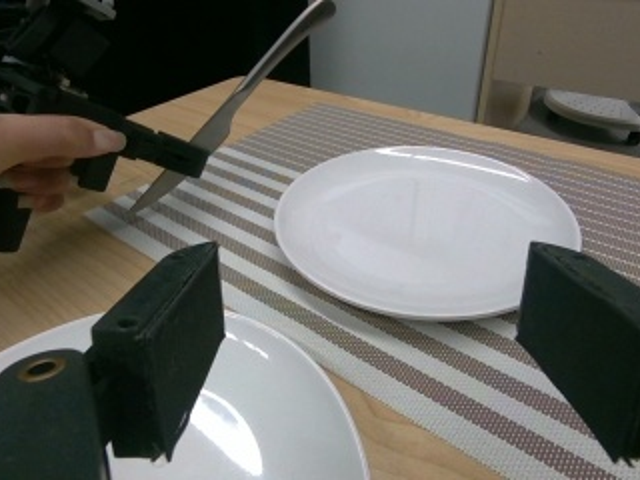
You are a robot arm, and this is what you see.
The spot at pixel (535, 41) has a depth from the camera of 127.6 centimeters.
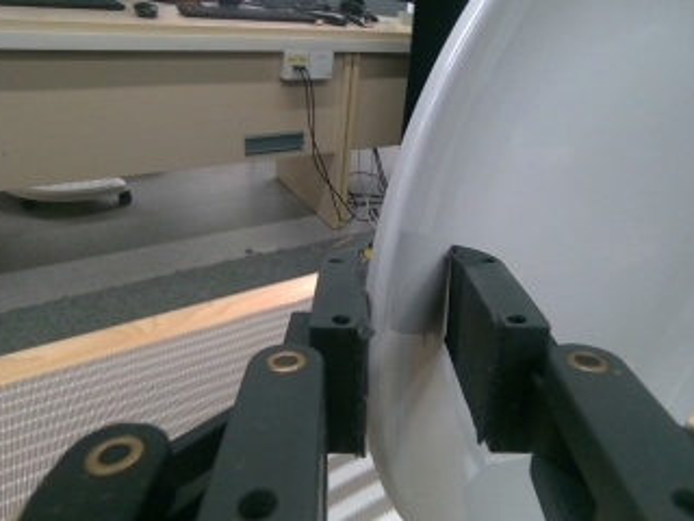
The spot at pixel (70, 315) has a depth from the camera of 132.7 centimeters.
